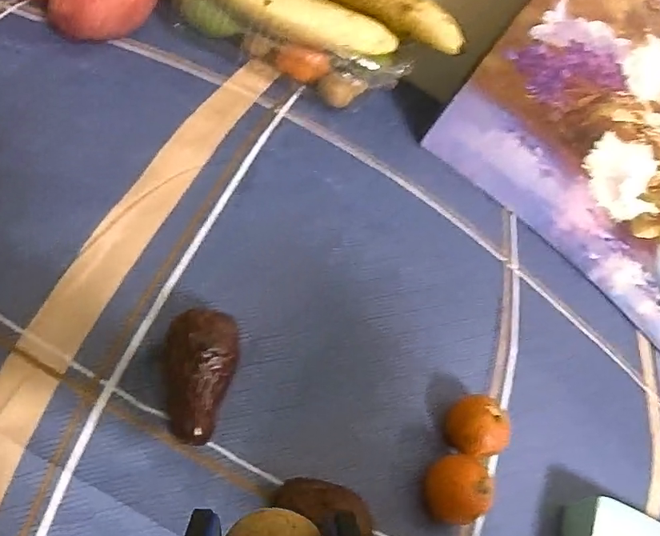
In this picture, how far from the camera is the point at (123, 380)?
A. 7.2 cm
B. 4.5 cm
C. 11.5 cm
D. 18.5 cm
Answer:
D
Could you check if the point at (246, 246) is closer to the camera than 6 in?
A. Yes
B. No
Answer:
B
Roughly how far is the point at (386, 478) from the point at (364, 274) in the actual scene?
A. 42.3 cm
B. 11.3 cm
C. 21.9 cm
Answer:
B
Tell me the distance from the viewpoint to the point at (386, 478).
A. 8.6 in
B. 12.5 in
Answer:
A
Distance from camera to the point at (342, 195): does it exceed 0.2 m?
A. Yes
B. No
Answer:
A
